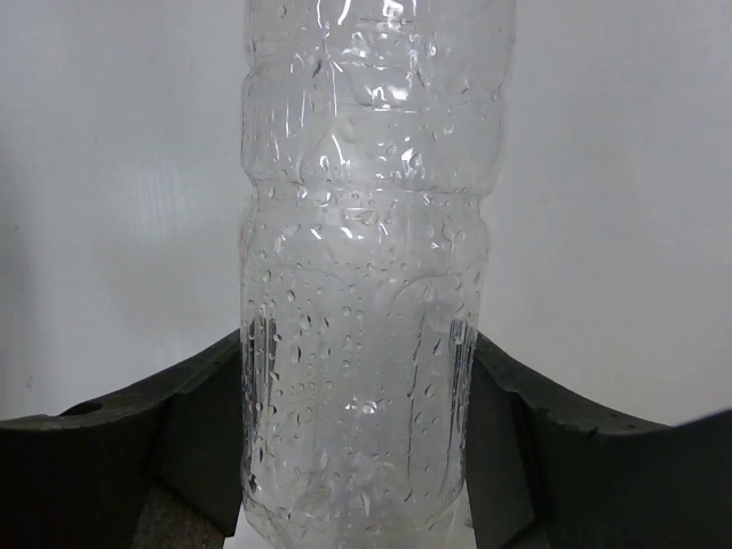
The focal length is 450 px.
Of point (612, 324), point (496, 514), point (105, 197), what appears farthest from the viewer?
point (105, 197)

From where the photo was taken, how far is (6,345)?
0.318 metres

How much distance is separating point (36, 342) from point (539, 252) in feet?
1.182

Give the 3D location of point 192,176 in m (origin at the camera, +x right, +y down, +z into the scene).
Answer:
(-0.131, -0.068, 0.320)

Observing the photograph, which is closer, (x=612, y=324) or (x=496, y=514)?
(x=496, y=514)

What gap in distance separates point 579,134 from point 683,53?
0.094 metres

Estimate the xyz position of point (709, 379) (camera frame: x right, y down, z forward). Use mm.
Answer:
(222, 72, 295)

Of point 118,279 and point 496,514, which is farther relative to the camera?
point 118,279

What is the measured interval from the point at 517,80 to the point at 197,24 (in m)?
0.236

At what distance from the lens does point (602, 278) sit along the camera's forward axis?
0.993 feet

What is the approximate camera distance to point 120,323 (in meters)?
0.315

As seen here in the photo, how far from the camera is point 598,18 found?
315 millimetres

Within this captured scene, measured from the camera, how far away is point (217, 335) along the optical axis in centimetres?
31.2

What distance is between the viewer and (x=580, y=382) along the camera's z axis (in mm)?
299

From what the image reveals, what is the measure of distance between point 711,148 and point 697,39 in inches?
3.07

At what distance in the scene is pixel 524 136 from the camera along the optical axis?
12.26 inches

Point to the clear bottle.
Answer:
[372, 286]

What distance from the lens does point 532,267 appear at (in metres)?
0.305
